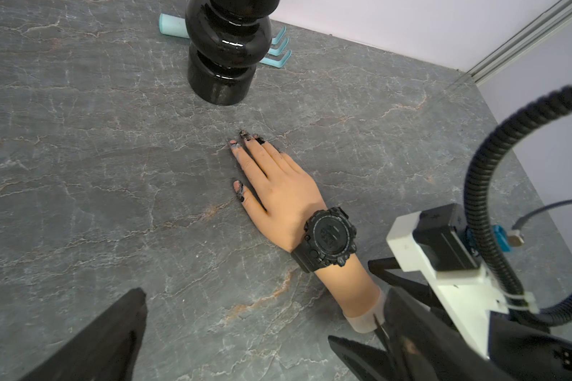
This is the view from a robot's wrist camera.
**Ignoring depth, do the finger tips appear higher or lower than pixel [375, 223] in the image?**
In the image, the finger tips appear lower than pixel [375, 223].

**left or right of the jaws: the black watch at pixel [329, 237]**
Right.

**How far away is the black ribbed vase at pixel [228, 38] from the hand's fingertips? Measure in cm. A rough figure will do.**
It measures 25 centimeters.

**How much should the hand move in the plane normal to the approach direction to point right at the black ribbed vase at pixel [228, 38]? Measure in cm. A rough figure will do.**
You'd move 3 centimeters to the left and 8 centimeters up.

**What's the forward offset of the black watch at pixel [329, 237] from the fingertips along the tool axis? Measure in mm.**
I'd say 125 millimeters.

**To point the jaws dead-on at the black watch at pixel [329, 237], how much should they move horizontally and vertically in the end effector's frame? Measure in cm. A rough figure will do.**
The alignment correction needed for the black watch at pixel [329, 237] in the gripper's frame is 7 centimeters to the right and 8 centimeters down.

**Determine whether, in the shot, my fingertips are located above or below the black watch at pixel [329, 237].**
The fingertips appear below the black watch at pixel [329, 237] in the shot.

